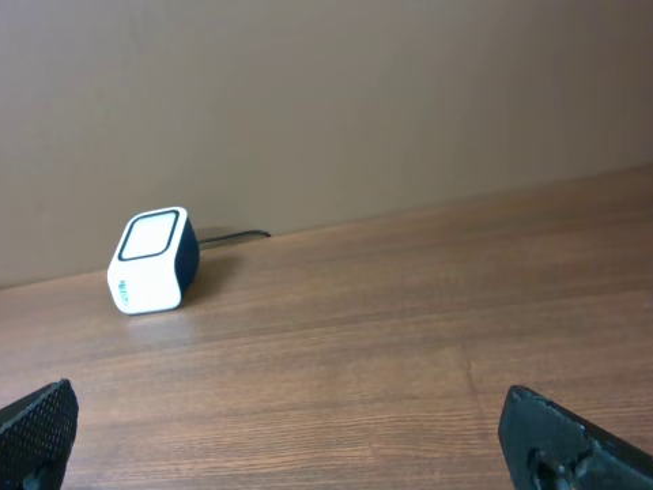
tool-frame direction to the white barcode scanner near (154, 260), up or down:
Down.
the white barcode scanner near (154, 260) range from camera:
20.2 inches.
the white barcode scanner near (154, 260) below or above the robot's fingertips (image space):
Above.
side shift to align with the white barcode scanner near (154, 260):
6.2 inches to the left.
